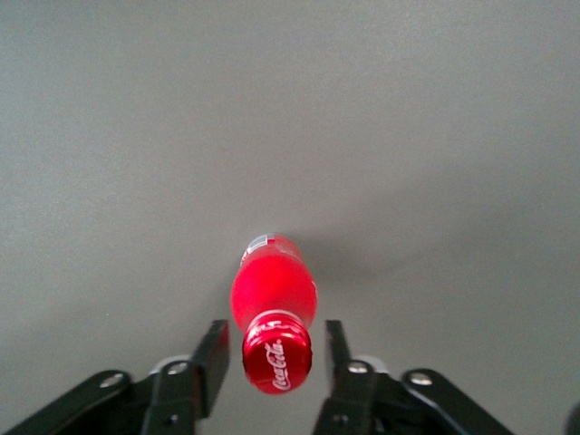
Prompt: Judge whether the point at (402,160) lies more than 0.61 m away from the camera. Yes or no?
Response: no

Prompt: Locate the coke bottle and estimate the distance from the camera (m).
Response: (275,295), 0.161 m

